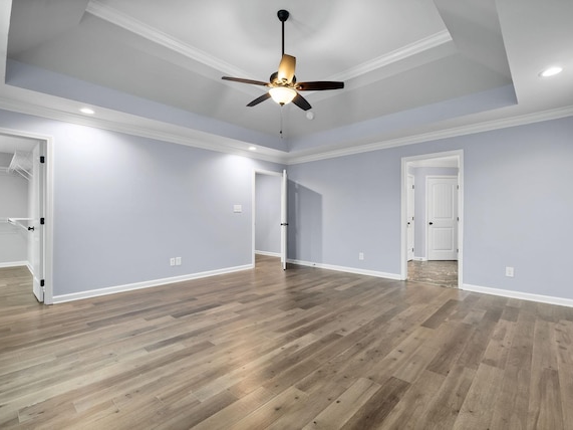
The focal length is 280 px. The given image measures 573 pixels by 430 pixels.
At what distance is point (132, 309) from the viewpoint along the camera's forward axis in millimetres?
3571

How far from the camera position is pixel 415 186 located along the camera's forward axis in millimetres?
7378

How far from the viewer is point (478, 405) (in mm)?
1725

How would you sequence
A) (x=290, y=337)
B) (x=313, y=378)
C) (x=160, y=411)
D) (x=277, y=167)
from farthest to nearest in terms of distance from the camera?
(x=277, y=167) > (x=290, y=337) > (x=313, y=378) > (x=160, y=411)

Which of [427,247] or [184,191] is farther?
[427,247]

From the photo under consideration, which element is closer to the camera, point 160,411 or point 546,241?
point 160,411

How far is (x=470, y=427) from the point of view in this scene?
5.05 ft

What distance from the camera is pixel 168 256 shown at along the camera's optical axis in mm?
4895

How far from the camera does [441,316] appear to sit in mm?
3240

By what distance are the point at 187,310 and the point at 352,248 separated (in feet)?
11.3

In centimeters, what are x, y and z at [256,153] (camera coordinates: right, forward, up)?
(-64, 613, 133)

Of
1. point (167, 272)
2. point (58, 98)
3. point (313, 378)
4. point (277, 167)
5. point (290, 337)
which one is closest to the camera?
point (313, 378)

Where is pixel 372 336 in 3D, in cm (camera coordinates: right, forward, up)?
(85, 275, -118)

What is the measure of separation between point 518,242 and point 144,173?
5713 mm

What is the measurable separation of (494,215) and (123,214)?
5.57 metres

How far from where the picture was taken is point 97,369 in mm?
2204

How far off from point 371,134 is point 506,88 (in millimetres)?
1892

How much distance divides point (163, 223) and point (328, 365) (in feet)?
12.2

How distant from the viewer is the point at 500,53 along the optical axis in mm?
2900

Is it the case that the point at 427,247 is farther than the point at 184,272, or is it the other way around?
the point at 427,247

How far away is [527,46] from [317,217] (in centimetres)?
454

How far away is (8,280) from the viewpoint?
510cm

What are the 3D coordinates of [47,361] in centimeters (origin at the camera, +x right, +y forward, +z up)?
(-192, 234, -118)
